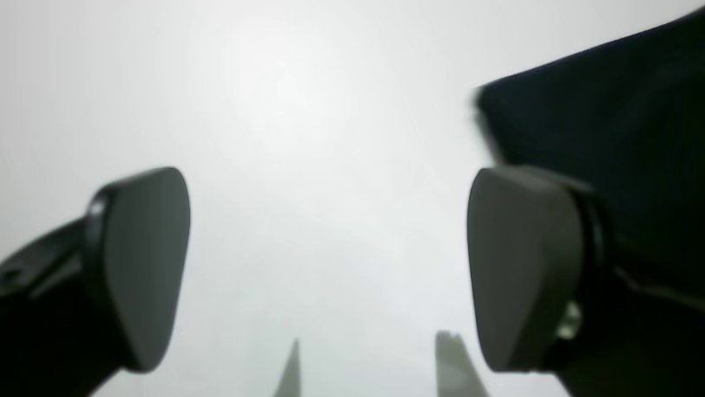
[INFO] d(point (487,386), point (468,101)) (centimeters): 15.3
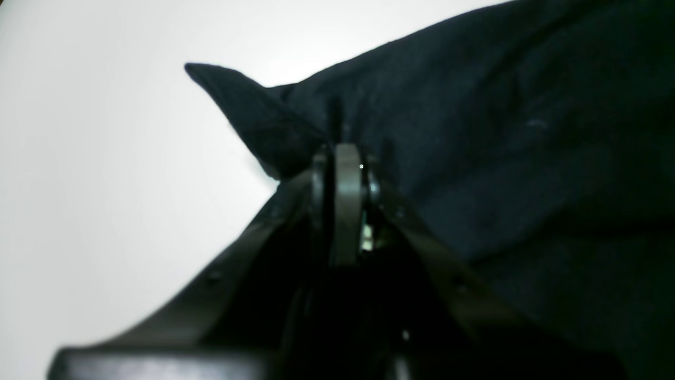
[INFO] d(point (37,82), point (115,236)) (centimeters): 15.9
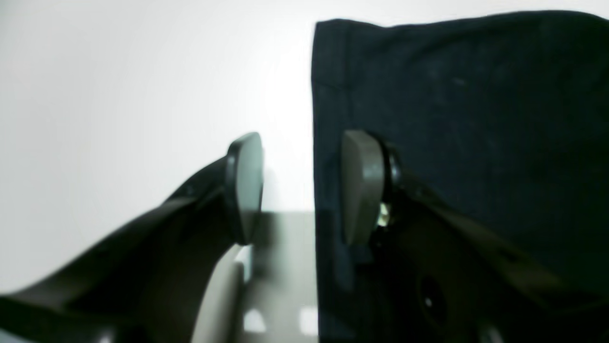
[INFO] d(point (63,152), point (26,130)) (centimeters): 3.8
